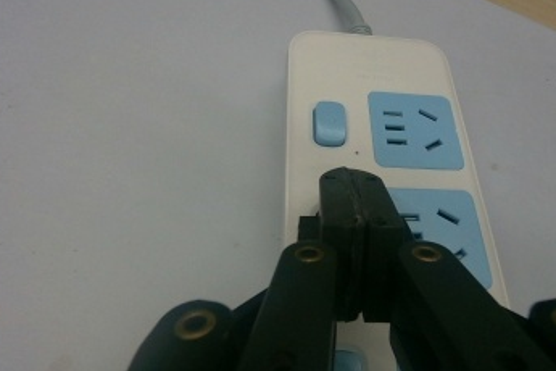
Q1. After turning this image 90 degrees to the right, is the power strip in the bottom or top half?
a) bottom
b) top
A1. a)

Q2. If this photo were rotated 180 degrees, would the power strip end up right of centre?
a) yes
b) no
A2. b)

